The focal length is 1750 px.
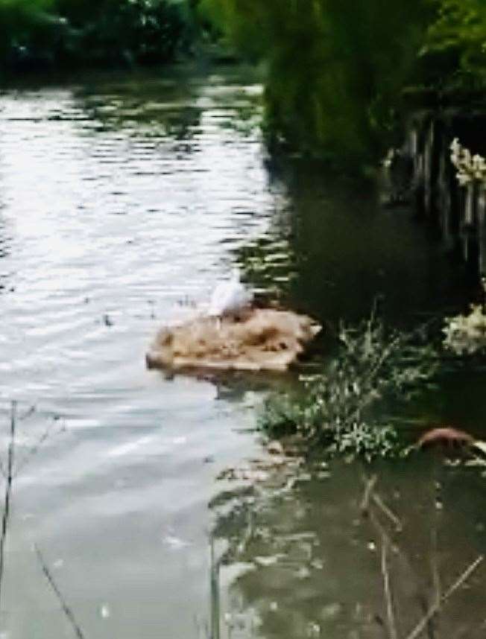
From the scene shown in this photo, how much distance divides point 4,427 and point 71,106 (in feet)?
64.8

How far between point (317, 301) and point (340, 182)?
6251 millimetres

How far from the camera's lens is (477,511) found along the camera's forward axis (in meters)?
7.16

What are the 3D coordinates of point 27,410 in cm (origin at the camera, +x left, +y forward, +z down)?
(109, 878, 46)

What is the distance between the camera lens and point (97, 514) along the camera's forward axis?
7.23 m

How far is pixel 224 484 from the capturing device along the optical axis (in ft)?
24.8

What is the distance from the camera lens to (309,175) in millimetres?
18250

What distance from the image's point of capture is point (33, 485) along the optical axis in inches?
300

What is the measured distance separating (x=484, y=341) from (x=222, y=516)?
2.73 metres

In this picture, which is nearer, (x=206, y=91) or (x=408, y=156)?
(x=408, y=156)

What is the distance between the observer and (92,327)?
10797 mm

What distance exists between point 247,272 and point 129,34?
104ft

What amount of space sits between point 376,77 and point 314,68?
4.16 feet

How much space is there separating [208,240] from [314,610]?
7941 millimetres

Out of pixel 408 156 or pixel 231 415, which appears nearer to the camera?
pixel 231 415

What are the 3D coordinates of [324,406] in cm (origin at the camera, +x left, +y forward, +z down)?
(-39, 836, 42)

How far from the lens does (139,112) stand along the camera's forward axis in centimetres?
2642

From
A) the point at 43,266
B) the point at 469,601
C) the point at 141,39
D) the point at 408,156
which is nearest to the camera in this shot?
the point at 469,601

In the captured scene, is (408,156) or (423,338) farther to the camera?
(408,156)

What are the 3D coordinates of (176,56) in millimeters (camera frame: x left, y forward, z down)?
(1654, 43281, -6514)

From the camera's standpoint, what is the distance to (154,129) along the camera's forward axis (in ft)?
76.0

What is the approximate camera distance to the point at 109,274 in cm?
1264

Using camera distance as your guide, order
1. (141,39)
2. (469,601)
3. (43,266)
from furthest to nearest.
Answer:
(141,39) → (43,266) → (469,601)
